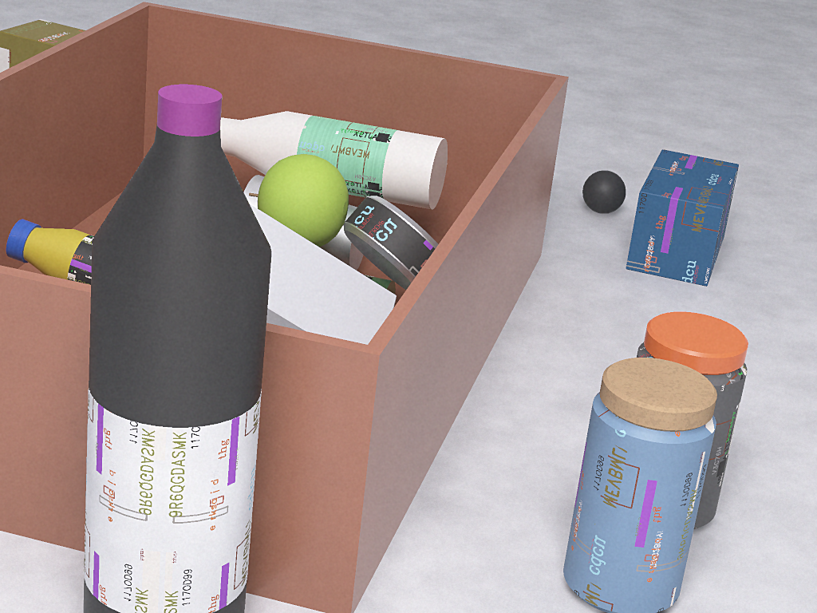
> Which of the two, the can at <389, 239> or the spot at pixel <41, 341>, is further from the camera?
The can at <389, 239>.
> Along the viewing direction, how far away is the jar at <640, 485> (millimetres)?
880 millimetres.
> depth of the ball at <604, 191>
(Unit: millimetres)
1516 millimetres.
